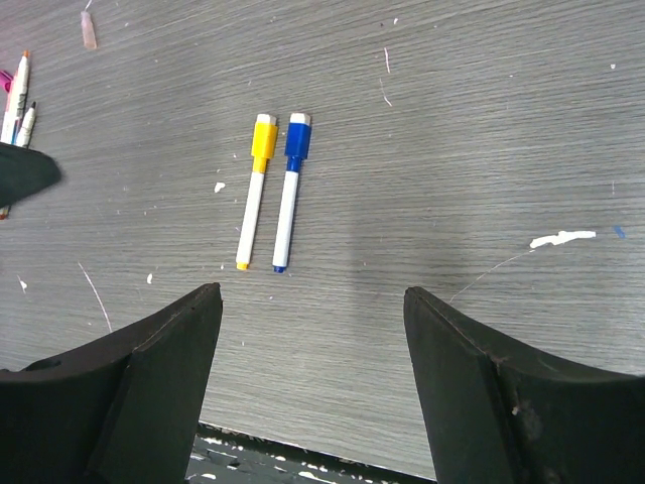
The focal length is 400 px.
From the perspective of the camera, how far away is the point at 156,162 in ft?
1.111

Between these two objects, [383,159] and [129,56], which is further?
[129,56]

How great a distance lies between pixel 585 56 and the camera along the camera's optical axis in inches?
8.21

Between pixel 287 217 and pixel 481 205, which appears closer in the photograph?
pixel 481 205

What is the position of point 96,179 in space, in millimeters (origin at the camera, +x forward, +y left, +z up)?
(372, 209, 63)

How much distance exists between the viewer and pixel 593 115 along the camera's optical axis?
0.207 meters

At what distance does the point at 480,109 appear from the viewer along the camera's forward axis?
23.1 cm

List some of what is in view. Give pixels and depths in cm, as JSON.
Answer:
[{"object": "pale pink cap", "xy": [89, 30], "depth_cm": 36.7}]

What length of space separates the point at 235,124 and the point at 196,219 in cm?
8.2

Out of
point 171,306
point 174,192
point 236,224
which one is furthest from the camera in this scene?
point 174,192

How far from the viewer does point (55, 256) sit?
1.310 feet

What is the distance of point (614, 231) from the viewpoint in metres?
0.204

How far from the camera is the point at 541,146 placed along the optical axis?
0.218 m

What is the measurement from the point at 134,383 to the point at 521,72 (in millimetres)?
243

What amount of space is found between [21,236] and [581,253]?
508 millimetres

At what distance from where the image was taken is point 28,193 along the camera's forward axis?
0.186 m

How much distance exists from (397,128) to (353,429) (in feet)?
0.659

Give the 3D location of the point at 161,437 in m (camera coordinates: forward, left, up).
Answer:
(0.095, 0.037, -0.046)
